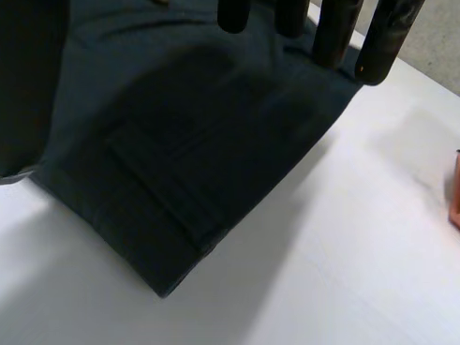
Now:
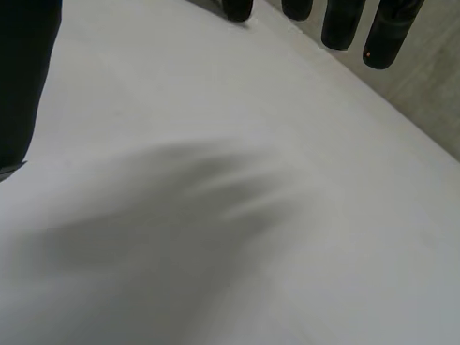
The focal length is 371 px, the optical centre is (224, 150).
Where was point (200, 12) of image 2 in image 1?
out of view
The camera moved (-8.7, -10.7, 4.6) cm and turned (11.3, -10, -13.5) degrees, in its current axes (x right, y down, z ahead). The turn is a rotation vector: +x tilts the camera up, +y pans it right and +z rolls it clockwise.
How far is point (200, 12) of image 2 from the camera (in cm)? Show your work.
In image 1: out of view, so can't triangulate
Depth ~ 48.3 cm
